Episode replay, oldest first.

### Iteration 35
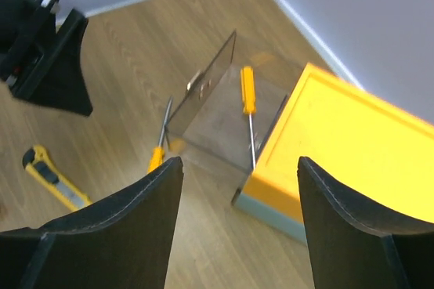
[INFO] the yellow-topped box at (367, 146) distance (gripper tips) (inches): 9.3

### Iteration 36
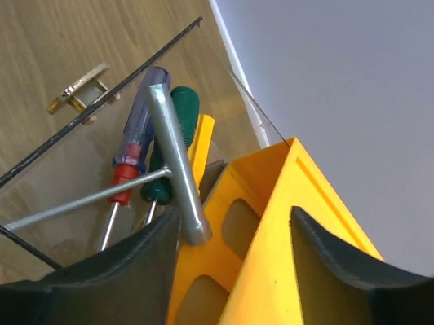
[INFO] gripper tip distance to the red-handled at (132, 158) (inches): 3.3

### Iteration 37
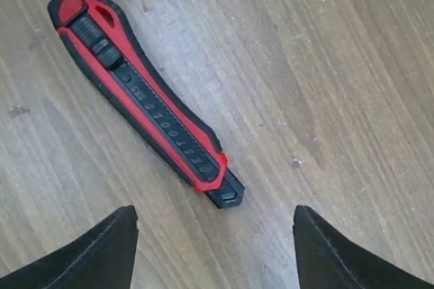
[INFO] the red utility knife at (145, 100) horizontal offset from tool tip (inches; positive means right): -1.7

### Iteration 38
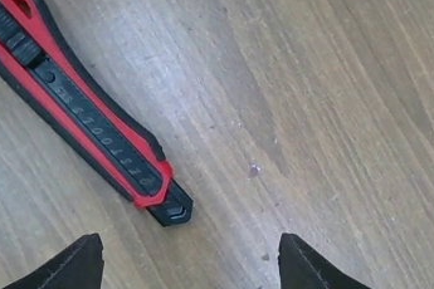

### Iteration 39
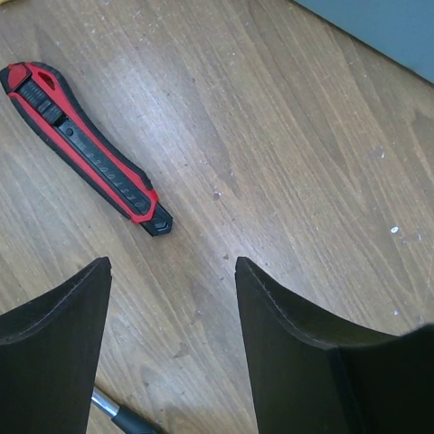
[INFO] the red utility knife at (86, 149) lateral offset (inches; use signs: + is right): -2.5
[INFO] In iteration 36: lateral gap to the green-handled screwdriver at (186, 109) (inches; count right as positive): -1.4
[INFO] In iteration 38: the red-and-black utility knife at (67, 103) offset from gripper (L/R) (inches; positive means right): -2.5
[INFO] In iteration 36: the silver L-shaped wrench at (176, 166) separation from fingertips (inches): 2.6
